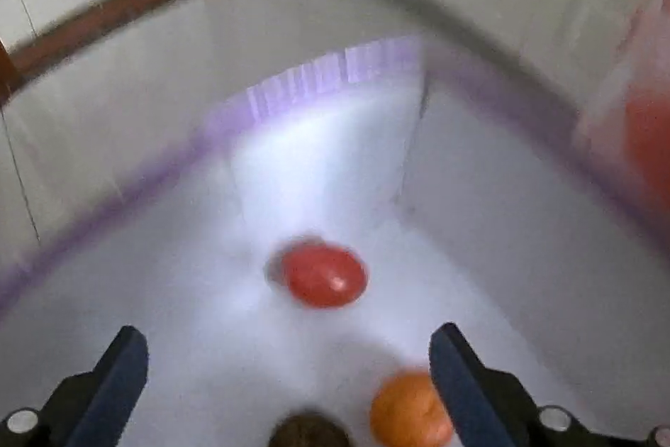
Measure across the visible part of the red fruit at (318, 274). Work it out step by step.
Actual size ≈ 3.5 cm
Edge pixels: (296, 300), (343, 246)
Apparent size = √((343 − 296)² + (300 − 246)²) = 72 px
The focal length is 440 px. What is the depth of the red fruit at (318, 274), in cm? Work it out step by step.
Distance = focal length × actual size / apparent size = 440 × 3.5 / 72 = 21.4 cm
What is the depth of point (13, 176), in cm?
87.8
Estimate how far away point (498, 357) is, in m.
0.201
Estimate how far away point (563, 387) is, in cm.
18.8
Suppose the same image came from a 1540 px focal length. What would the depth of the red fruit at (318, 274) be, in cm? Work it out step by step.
Distance = focal length × actual size / apparent size = 1540 × 3.5 / 72 = 74.9 cm
